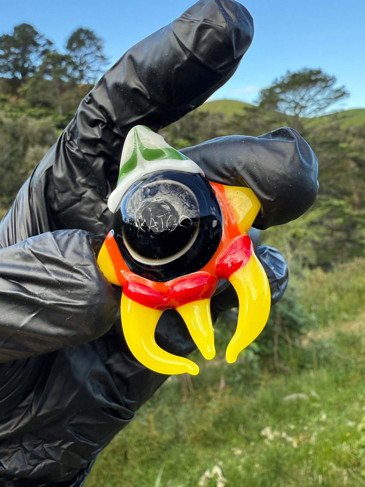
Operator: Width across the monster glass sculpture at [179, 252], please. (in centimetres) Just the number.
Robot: 3.8
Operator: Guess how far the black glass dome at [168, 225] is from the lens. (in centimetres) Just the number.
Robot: 14.8
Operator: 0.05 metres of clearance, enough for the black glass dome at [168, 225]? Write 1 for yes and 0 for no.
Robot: 1
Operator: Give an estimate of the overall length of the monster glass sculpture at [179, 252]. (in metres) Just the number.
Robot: 0.064
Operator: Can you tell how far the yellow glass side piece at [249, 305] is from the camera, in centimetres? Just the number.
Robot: 15.3
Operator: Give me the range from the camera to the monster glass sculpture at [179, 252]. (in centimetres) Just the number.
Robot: 15.0
